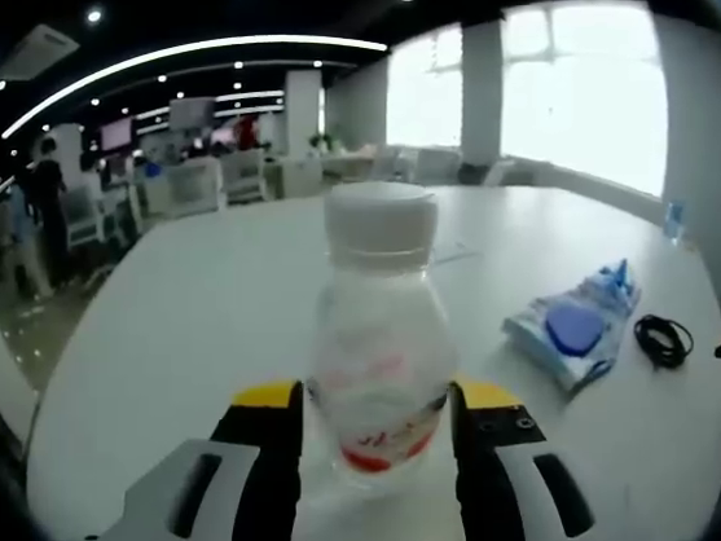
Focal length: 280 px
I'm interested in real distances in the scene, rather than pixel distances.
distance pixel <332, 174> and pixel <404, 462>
Roughly 3.52 m.

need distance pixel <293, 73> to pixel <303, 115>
Roughly 0.99 m.

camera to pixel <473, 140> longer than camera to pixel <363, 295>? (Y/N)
Y.

